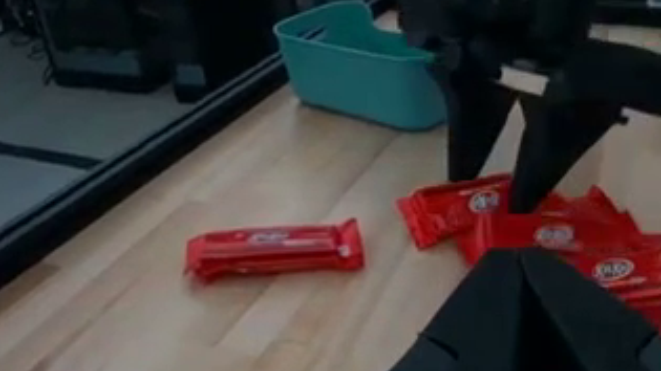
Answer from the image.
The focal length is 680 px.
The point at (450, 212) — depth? 36.9 centimeters
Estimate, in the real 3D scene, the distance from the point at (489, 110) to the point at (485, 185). 4.8 centimeters
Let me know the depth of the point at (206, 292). 35.8 centimeters
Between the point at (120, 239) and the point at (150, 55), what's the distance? 256.3 centimeters
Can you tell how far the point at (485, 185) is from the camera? 38.0 centimeters
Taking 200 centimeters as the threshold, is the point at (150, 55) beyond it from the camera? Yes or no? Yes
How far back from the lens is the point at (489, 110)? 39.5 centimeters
